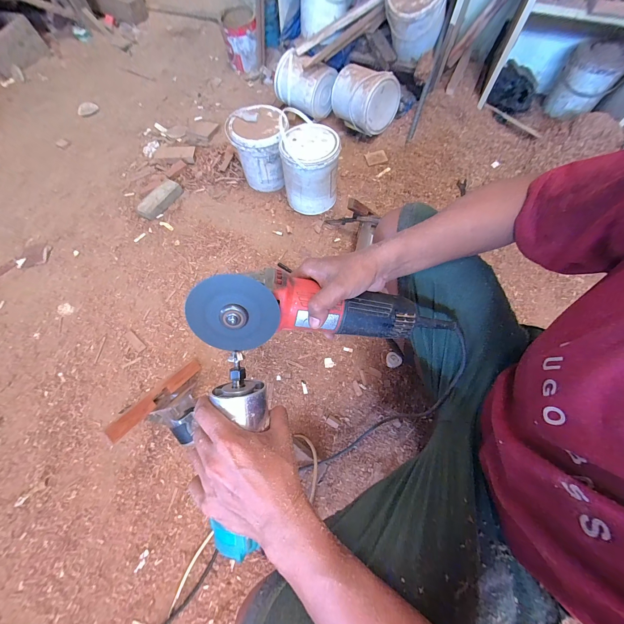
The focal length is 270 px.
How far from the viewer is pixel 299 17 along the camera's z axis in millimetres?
1150

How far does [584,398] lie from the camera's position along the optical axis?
200mm

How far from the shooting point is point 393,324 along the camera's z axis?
1.077 feet

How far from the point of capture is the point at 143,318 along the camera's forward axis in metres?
0.803

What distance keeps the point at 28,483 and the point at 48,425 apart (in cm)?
12.5

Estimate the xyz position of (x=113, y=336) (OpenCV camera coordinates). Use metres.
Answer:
(-0.576, 0.072, 0.781)

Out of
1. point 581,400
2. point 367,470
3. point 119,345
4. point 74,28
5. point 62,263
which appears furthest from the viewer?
point 74,28

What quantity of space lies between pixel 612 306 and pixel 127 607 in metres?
0.897

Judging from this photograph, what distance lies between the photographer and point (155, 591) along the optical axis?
0.539 metres

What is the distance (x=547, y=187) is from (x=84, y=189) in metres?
1.482

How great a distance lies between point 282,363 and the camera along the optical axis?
72.5 centimetres

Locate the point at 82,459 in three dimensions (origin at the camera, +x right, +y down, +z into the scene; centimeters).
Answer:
(-54.8, 35.3, 64.4)

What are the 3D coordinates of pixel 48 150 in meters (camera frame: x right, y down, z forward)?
(-1.203, -0.740, 1.233)

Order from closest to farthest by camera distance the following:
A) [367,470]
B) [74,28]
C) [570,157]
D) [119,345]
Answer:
[367,470]
[119,345]
[570,157]
[74,28]

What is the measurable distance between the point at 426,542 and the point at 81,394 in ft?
2.762

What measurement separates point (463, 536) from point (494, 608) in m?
0.075

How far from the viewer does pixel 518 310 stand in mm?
802

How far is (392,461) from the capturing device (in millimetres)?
620

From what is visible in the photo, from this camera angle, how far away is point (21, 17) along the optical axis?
1.578 meters

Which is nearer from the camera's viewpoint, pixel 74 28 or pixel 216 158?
pixel 216 158

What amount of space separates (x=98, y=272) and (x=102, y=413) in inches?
18.60

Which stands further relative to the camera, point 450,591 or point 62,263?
point 62,263
